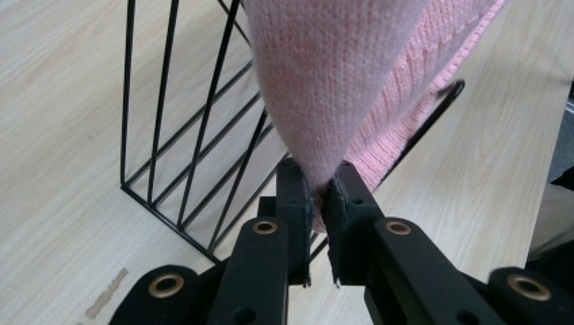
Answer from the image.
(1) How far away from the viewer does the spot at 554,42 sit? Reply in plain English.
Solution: Relative to the camera, the spot at 554,42 sits at a depth of 39.7 centimeters.
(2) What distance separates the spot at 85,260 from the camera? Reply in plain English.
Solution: In camera coordinates, the spot at 85,260 has a depth of 23.0 centimeters.
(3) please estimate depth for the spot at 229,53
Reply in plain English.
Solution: The distance between the lens and the spot at 229,53 is 32.9 centimeters.
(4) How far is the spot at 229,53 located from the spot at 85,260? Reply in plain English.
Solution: Going straight from the spot at 229,53 to the spot at 85,260 covers 24.2 centimeters.
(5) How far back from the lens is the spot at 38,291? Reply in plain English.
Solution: The distance from the camera to the spot at 38,291 is 21.9 centimeters.
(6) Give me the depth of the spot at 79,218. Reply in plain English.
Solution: Relative to the camera, the spot at 79,218 sits at a depth of 24.3 centimeters.
